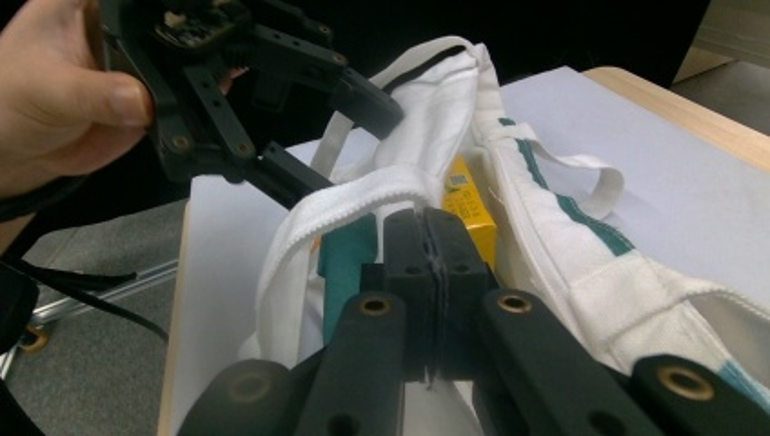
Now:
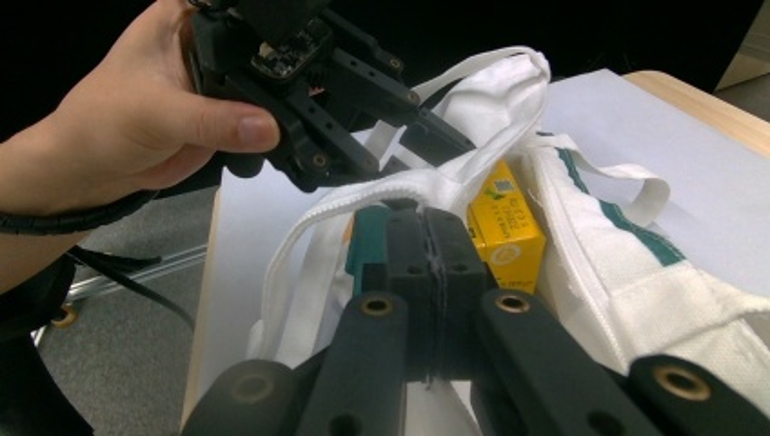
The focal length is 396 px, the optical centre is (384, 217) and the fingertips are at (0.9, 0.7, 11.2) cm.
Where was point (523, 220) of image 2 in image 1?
[475, 211]
